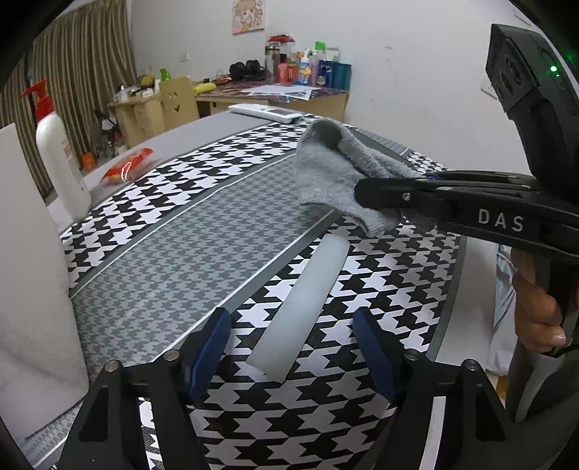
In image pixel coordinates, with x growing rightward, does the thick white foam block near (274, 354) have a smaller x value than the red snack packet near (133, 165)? No
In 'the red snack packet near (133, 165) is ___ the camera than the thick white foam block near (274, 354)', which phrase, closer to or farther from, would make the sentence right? Farther from
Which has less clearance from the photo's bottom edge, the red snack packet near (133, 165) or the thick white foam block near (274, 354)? The thick white foam block
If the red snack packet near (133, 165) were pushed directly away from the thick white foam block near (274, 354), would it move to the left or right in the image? Left
